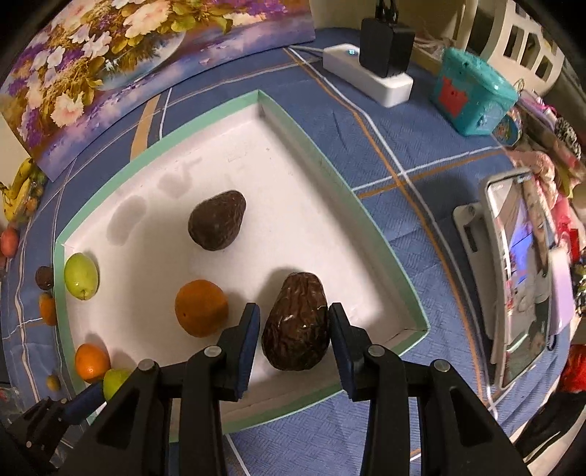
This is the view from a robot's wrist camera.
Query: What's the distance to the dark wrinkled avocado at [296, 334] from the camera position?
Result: Measured from the camera, the dark wrinkled avocado at [296, 334] is 9.8 cm away.
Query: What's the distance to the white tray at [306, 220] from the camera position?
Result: Measured from the camera, the white tray at [306, 220] is 15.0 cm away.
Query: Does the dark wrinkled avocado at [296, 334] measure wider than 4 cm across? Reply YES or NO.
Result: NO.
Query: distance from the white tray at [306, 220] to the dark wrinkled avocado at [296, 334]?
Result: The Euclidean distance from the white tray at [306, 220] to the dark wrinkled avocado at [296, 334] measures 7.9 cm.
